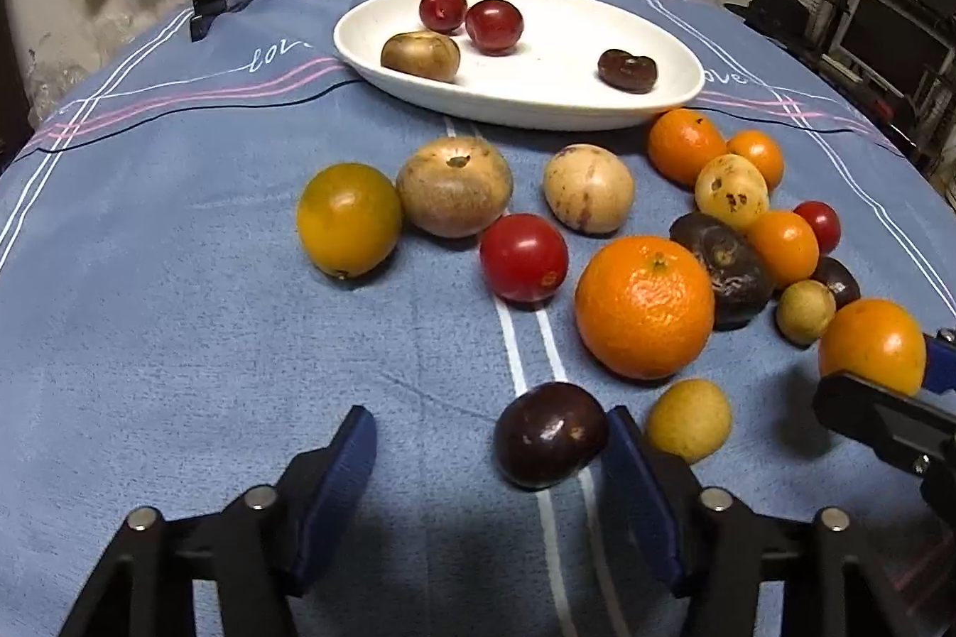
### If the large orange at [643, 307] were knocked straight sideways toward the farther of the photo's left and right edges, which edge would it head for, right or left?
left

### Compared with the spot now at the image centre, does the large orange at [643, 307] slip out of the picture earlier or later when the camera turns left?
earlier

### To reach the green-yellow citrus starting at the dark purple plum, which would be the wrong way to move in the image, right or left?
right

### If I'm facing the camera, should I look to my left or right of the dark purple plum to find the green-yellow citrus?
right

